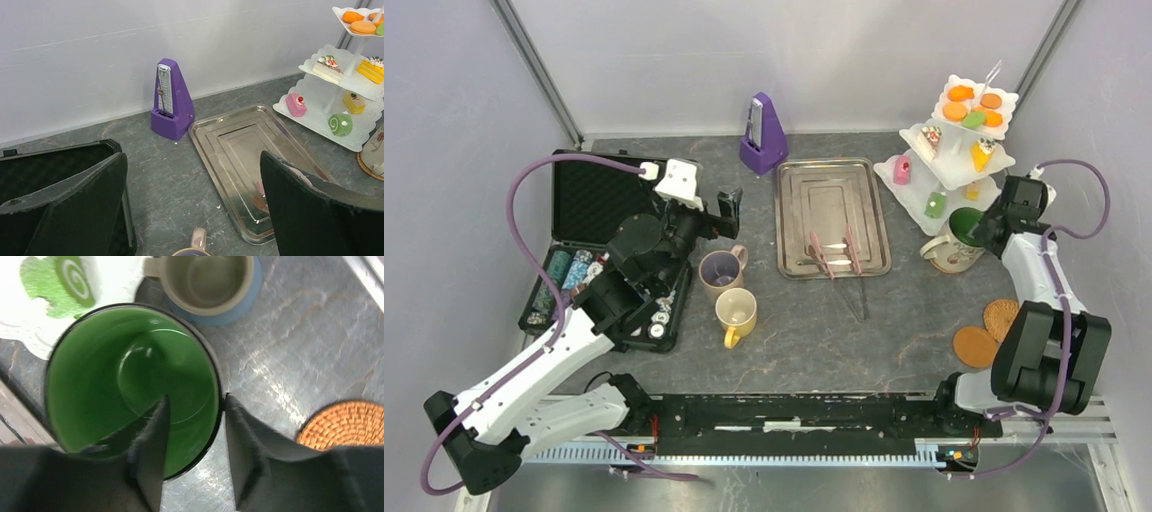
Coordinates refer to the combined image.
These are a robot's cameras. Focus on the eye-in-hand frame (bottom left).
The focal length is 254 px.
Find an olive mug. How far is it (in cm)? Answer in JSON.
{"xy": [205, 269], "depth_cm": 22.4}
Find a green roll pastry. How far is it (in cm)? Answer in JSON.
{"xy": [57, 280], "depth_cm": 20.2}
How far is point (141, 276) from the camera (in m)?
0.221
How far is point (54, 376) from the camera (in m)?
0.140
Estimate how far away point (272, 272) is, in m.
0.226
